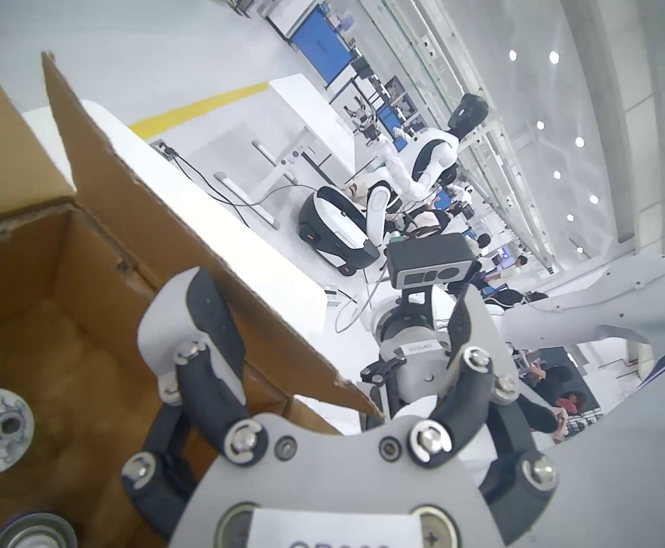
**how far away is pixel <180, 97> from the camera in this shot**
1.62 meters

**Nearer to camera: pixel <216, 106>, or pixel <241, 240>?**
pixel <241, 240>

**What's the range from the camera to pixel <193, 50>?**
2.06 meters

